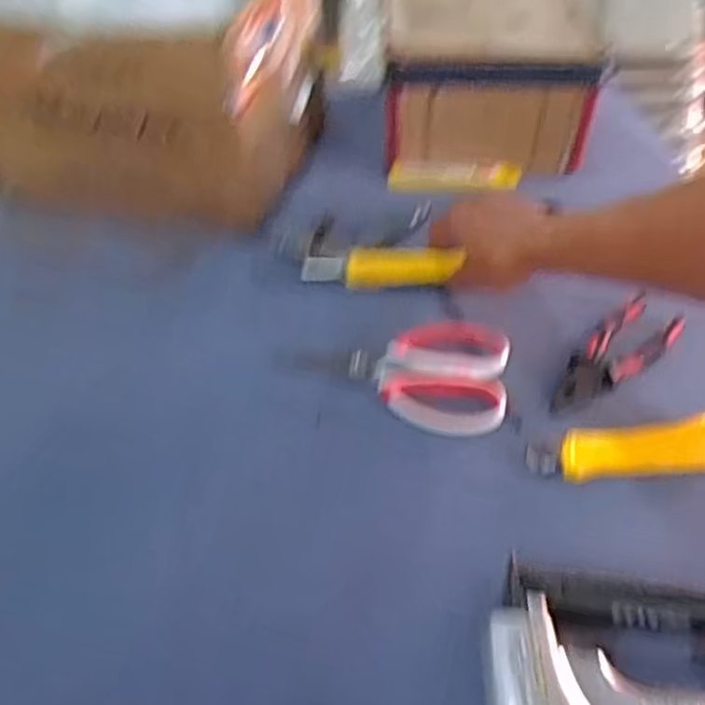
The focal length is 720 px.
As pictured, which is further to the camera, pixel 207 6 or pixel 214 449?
pixel 207 6

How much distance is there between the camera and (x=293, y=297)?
0.639 m

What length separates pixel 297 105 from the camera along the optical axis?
0.723 metres

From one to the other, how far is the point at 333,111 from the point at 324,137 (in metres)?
0.067

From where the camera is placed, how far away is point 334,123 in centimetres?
81.8

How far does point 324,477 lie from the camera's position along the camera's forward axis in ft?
1.761

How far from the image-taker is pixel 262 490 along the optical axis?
0.537 meters

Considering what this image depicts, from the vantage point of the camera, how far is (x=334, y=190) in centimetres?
78.5

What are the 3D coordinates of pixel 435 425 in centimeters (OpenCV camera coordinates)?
(6.1, 5.4, 53.3)

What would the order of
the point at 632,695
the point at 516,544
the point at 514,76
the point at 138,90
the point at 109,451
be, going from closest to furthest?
the point at 632,695 → the point at 516,544 → the point at 109,451 → the point at 138,90 → the point at 514,76

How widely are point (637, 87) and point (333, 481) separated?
1.473 metres

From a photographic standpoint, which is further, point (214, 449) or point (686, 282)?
point (214, 449)

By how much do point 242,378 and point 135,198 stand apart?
0.762ft

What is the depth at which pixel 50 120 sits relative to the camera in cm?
64.0

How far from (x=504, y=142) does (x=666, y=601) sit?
18.91 inches

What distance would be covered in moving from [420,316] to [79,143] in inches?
13.61

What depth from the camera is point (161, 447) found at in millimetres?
543

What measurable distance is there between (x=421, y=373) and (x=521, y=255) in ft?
0.396

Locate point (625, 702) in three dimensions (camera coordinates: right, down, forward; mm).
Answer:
(144, 185, 379)

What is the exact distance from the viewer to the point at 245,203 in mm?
714

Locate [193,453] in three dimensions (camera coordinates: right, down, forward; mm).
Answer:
(-120, 77, 544)

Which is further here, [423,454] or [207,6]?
[207,6]

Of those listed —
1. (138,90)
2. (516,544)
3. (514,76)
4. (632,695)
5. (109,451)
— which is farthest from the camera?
(514,76)
